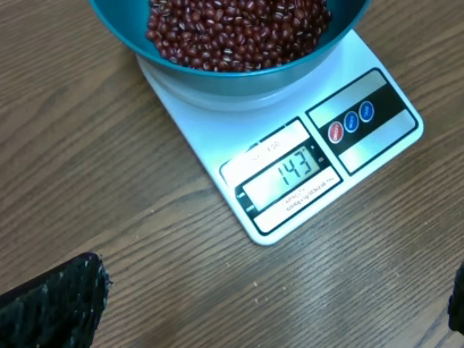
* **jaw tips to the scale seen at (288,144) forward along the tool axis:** 0.16 metres.
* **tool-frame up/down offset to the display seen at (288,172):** Down: 0.06 metres.
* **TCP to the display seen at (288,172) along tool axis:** 0.15 metres.
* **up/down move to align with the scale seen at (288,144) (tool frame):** Down: 0.04 metres.
